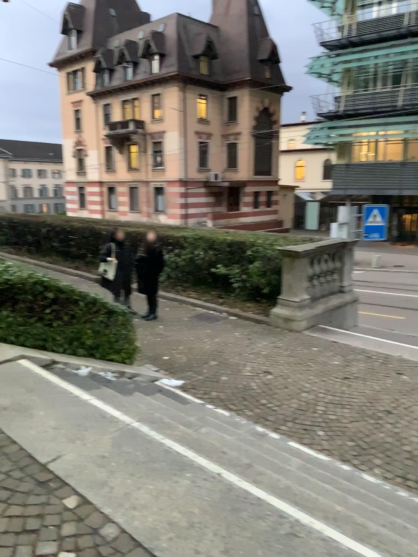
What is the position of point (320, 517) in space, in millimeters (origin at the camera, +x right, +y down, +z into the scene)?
(566, 1243, 2342)

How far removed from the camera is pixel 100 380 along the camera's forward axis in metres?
4.02

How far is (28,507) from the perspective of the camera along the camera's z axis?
231cm

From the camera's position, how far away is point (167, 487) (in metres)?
2.48

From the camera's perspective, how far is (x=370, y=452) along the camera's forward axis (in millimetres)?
4309

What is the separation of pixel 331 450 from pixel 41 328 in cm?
319

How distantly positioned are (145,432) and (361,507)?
1.36 m

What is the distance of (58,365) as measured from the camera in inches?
168

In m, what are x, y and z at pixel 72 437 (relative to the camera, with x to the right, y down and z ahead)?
(-0.87, 1.06, 2.97)

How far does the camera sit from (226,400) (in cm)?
494

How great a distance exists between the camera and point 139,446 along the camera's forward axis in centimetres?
287

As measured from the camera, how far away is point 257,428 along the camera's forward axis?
4.22 m

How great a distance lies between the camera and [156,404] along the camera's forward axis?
3.78 meters

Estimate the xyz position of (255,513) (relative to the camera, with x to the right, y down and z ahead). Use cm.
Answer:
(23, 120, 230)
